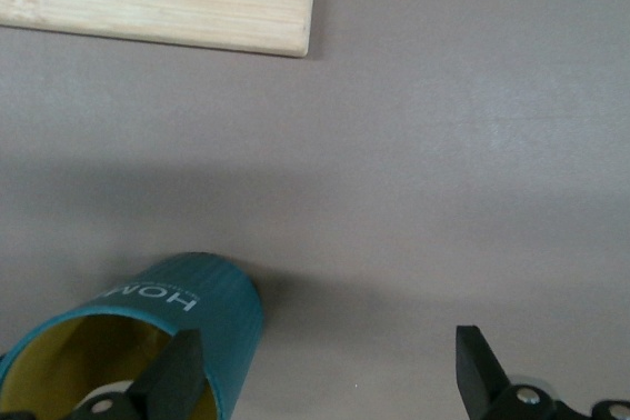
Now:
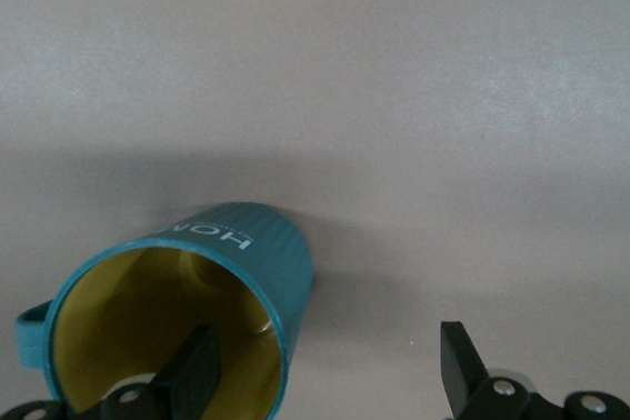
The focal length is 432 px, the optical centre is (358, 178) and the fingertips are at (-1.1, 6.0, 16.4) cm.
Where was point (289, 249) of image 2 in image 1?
[236, 303]
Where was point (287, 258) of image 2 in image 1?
[233, 313]
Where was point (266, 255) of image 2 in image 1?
[211, 313]
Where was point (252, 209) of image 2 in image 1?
[205, 262]
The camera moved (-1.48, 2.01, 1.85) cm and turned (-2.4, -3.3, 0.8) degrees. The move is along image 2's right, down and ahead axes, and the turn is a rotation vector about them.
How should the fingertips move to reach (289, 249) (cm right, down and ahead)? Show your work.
Same point in image 1: (236, 303)
Lens distortion: small
Without the rotation = (236, 303) rotated by (2.4, 3.3, -0.8) degrees = (265, 283)
Parallax in y = 283 - 249 = 34 px
Pixels from centre = 283 - 178 = 105 px
Depth = (focal length × move down - pixels from centre × move ahead) / parallax = (432 × 2.01 - 105 × 1.85) / 34 = (868.32 - 194.25) / 34 = 674.07 / 34 = 19.8 cm
Right of the camera = (x - centre x) × depth / focal length = (289 - 358) × 19.8 / 432 = -3.2 cm
Down from the camera = (y - centre y) × depth / focal length = (249 - 178) × 19.8 / 432 = 3.3 cm
Offset = (right, down, depth) - fingertips = (-3.2, 3.3, 19.8) - (-1.1, 6.0, 16.4) = (-2.1, -2.7, 3.4) cm
Between the fingers? no
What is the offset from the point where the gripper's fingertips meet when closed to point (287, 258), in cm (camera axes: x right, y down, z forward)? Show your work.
Same point in image 1: (233, 313)
Lens distortion: small
Without the rotation = (233, 313) rotated by (2.4, 3.3, -0.8) degrees = (263, 293)
Parallax in y = 293 - 258 = 35 px
Pixels from centre = 293 - 178 = 115 px
Depth = (focal length × move down - pixels from centre × move ahead) / parallax = (432 × 2.01 - 115 × 1.85) / 35 = (868.32 - 212.75) / 35 = 655.57 / 35 = 18.7 cm
Right of the camera = (x - centre x) × depth / focal length = (287 - 358) × 18.7 / 432 = -3.1 cm
Down from the camera = (y - centre y) × depth / focal length = (258 - 178) × 18.7 / 432 = 3.5 cm
Offset = (right, down, depth) - fingertips = (-3.1, 3.5, 18.7) - (-1.1, 6.0, 16.4) = (-2.0, -2.5, 2.3) cm
Between the fingers? no
